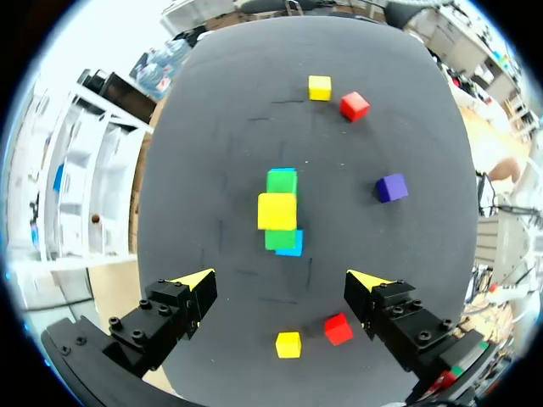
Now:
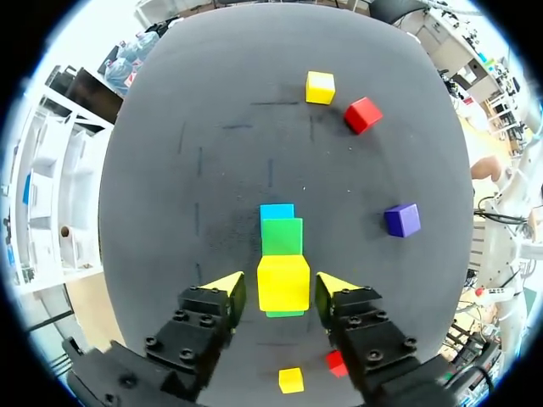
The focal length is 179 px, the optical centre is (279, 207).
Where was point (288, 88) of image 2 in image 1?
[297, 90]
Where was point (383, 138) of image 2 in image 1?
[374, 124]
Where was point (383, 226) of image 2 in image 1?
[375, 195]
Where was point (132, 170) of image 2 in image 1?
[174, 151]
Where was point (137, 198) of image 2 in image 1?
[176, 172]
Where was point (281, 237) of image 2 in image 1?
[279, 184]
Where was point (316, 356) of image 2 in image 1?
[316, 321]
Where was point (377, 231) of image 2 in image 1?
[369, 199]
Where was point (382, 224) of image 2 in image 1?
[374, 193]
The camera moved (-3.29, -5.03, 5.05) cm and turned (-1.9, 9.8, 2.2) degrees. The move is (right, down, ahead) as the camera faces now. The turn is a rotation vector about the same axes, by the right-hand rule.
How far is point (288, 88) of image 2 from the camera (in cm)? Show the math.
Same point in image 1: (297, 90)
Lens distortion: too large to triangulate
Depth ≈ 19.5 cm
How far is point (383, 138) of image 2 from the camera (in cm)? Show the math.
Same point in image 1: (374, 124)
Lens distortion: too large to triangulate
Depth ≈ 19.1 cm
